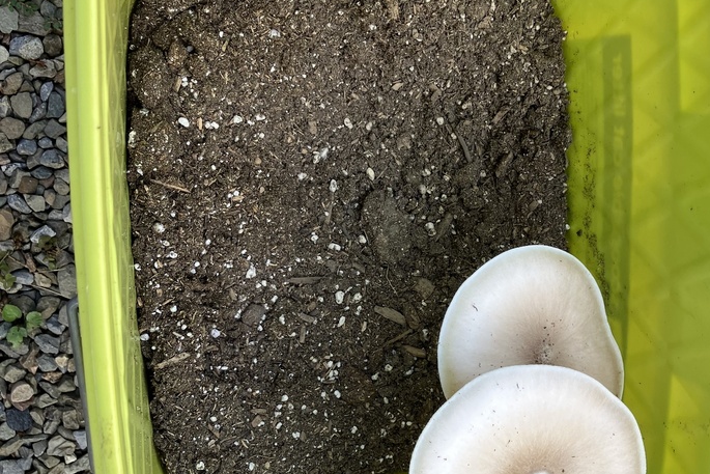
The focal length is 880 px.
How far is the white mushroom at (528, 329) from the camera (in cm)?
36.4
